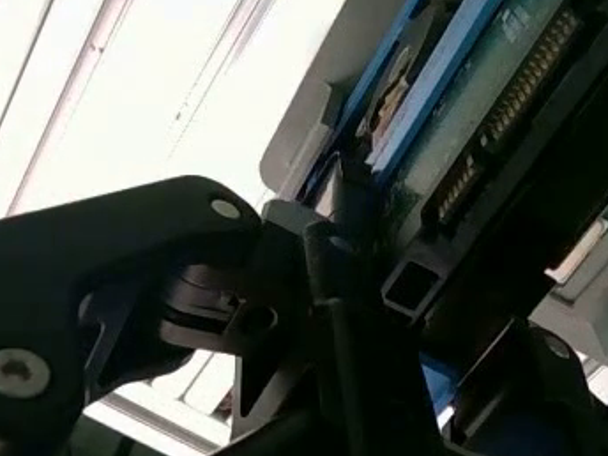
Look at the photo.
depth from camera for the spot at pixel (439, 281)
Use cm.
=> About 10.9 cm.
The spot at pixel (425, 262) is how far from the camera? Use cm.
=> About 10.9 cm.
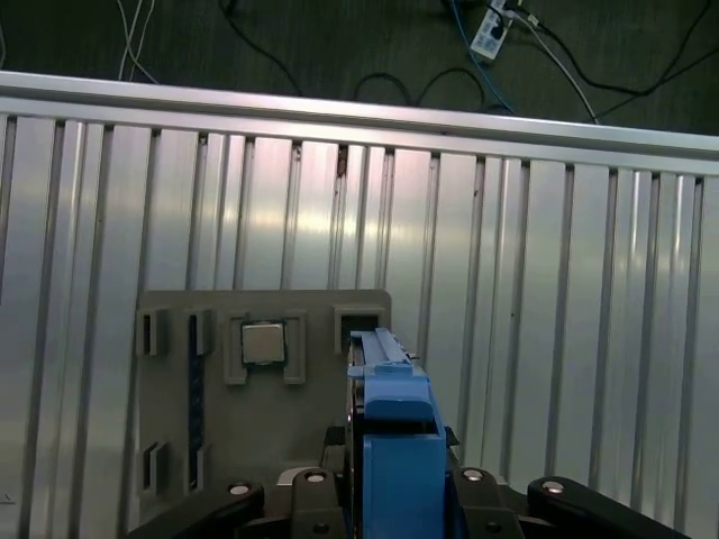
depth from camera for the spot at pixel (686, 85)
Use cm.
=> About 129.0 cm.
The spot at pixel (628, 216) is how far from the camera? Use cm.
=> About 39.2 cm.
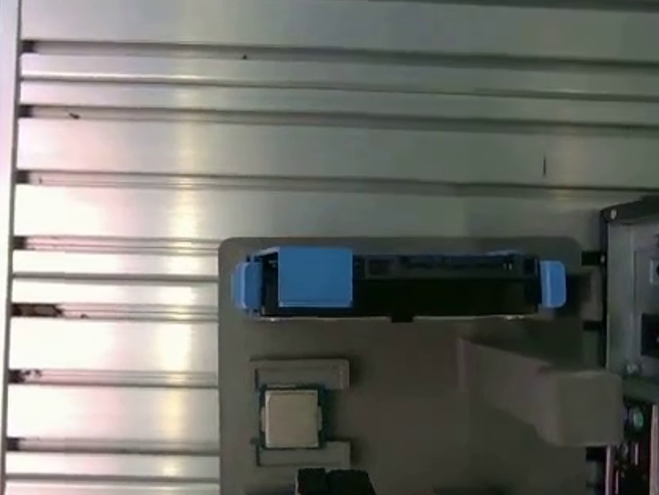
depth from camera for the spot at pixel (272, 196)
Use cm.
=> About 38.0 cm.
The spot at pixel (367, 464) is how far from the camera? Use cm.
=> About 36.7 cm.
